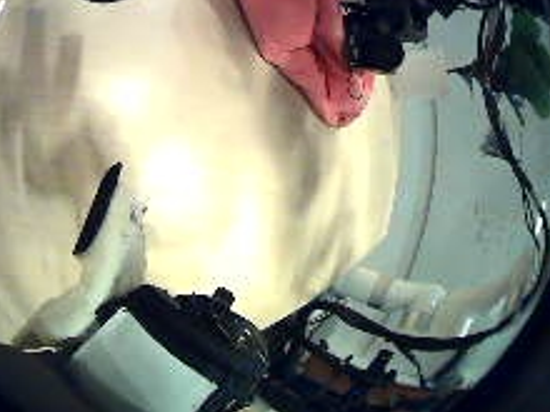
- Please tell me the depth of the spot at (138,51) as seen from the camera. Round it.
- Roughly 8 centimetres from the viewpoint.
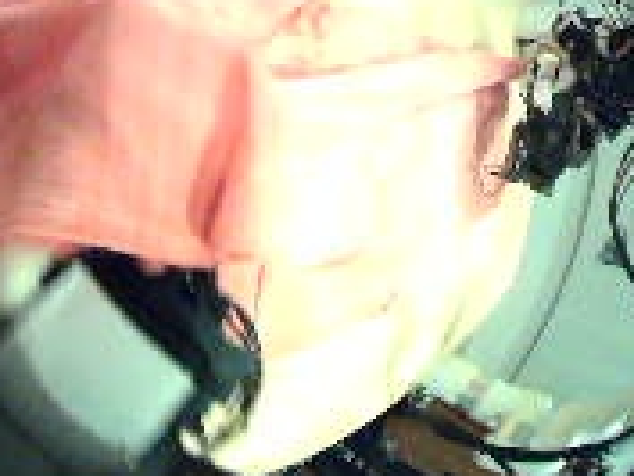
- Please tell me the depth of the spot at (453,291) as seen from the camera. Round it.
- Roughly 43 centimetres from the viewpoint.
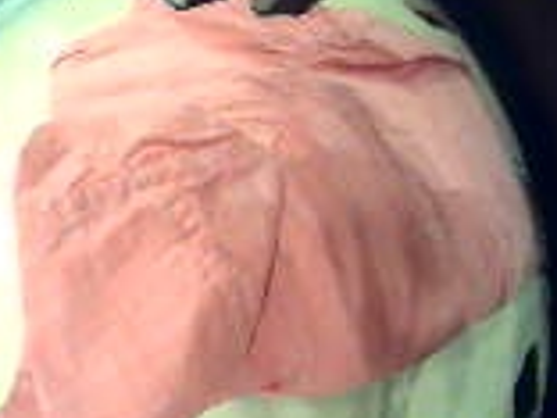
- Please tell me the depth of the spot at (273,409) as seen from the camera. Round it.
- Roughly 14 centimetres from the viewpoint.
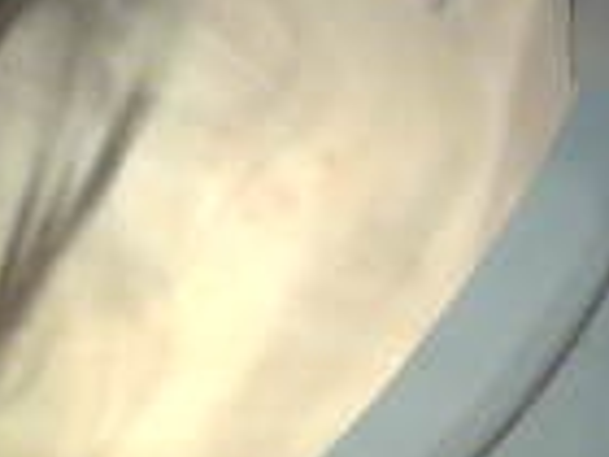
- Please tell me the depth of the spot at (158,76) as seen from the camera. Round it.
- Roughly 8 centimetres from the viewpoint.
